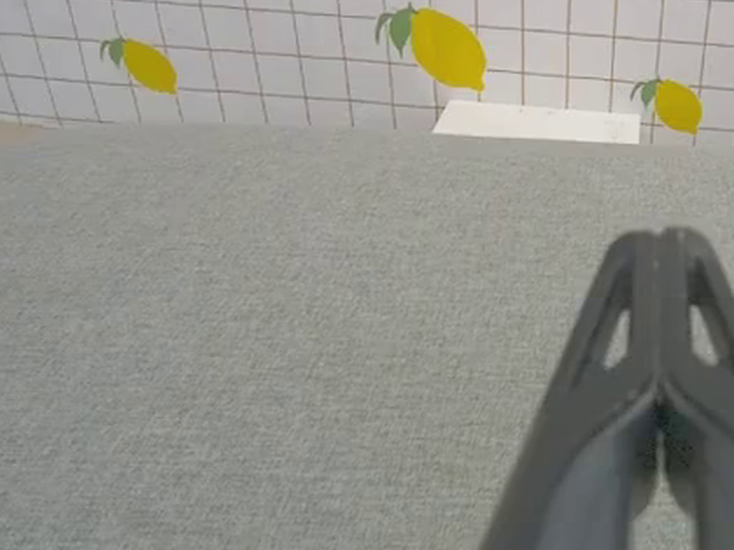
Input: camera to pixel (293, 444) distance pls
(A) 12.7 cm (B) 60.7 cm (C) 132.6 cm (D) 27.8 cm
Output: (D) 27.8 cm
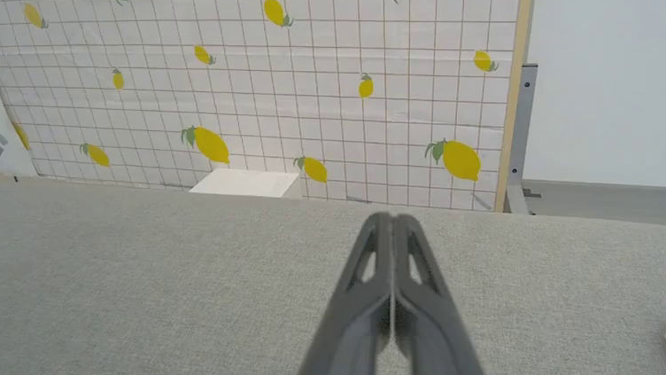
Input: camera to pixel (305, 143) distance pls
(A) 46.6 cm (B) 473.4 cm (C) 218.6 cm (D) 101.0 cm
Output: (D) 101.0 cm
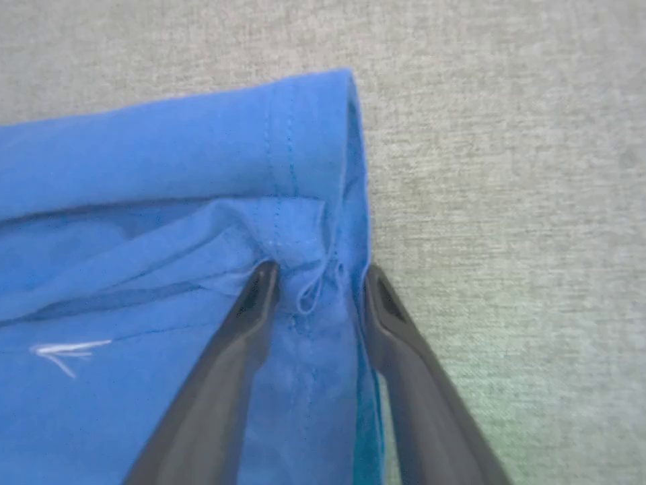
Input: camera to pixel (465, 39) distance pls
(A) 4.7 cm (B) 10.1 cm
Output: (B) 10.1 cm
